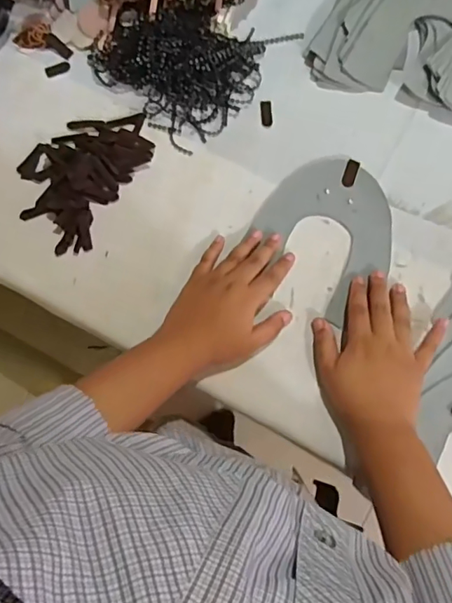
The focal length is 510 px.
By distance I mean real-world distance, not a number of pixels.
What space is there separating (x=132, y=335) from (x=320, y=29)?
1.290ft

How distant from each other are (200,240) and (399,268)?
0.20 meters

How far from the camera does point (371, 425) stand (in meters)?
0.44

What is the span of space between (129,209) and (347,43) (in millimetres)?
296

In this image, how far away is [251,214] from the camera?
20.47 inches

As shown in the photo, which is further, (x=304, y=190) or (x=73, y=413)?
(x=304, y=190)

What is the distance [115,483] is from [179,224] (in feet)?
1.09

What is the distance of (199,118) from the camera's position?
0.54 meters

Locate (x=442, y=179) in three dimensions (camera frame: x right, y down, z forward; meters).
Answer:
(0.221, -0.126, 0.534)

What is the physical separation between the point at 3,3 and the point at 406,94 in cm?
44.9

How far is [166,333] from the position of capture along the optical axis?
0.45m

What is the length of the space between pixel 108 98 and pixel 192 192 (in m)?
0.14

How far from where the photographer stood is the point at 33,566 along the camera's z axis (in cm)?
16.3

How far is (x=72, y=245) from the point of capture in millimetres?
504

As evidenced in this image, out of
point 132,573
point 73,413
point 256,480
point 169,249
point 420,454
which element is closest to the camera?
point 132,573

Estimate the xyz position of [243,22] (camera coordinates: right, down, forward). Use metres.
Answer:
(0.019, -0.314, 0.565)

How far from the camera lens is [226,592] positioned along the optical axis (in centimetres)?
18.9

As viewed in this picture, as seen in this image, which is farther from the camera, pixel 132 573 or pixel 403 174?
pixel 403 174

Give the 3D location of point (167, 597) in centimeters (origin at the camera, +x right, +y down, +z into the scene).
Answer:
(-2.1, 10.2, 18.1)

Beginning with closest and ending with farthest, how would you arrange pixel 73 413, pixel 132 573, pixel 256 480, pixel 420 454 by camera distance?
pixel 132 573
pixel 256 480
pixel 73 413
pixel 420 454

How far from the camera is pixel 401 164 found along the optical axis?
0.54 m

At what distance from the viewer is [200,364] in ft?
1.49
